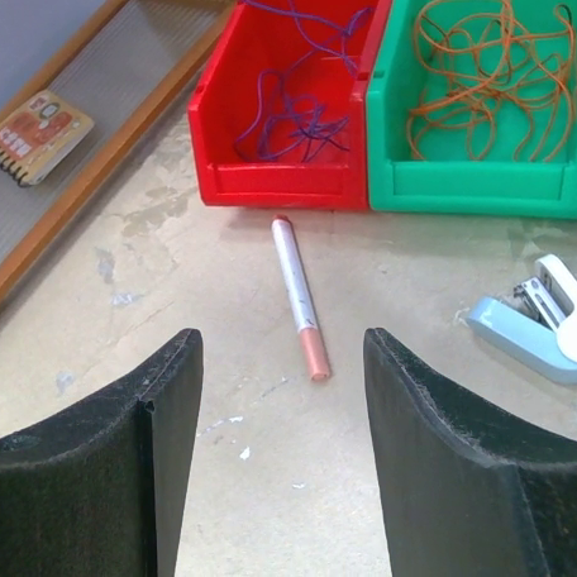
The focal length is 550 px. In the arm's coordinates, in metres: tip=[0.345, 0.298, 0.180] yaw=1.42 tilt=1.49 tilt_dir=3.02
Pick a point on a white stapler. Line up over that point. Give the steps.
White stapler: at (554, 333)
Spot straight below the gripper: (392, 484)
Offset right in the image ~ 0.091 m
Offset up in the image ~ 0.057 m
Image right, in the arm's axes = (cos(yaw), sin(yaw)) = (cos(1.42), sin(1.42)) = (0.150, 0.989)
Image up, in the arm's axes = (-sin(yaw), cos(yaw)) = (-0.989, 0.150)
Move = offset right * image right + offset up * image up = 0.091 * (0.150, 0.989) + 0.057 * (-0.989, 0.150) = (-0.043, 0.099) m
Goal = tip + move = (0.345, 0.298) + (-0.043, 0.099) = (0.302, 0.397) m
Length of the move = sqrt((-0.043)**2 + 0.099**2) = 0.108 m
Lined up already (within 0.02 m)? 0.108 >= 0.02, so no
